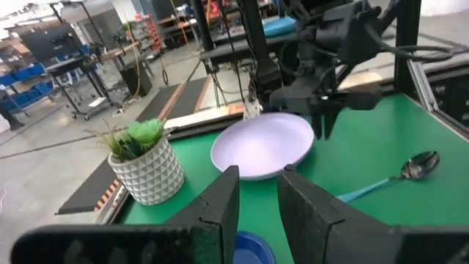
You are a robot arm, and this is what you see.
Does the end effector need a leftward or rightward shift to align with the spoon?
[1] left [2] right
[2]
How far is the plant pot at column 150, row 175 displaced sideways from the gripper fingers?
[1] right by 19 cm [2] left by 19 cm
[2]
how far till the fingertips are even with the plant pot
[1] 34 cm [2] 64 cm [3] 121 cm [4] 228 cm
[1]
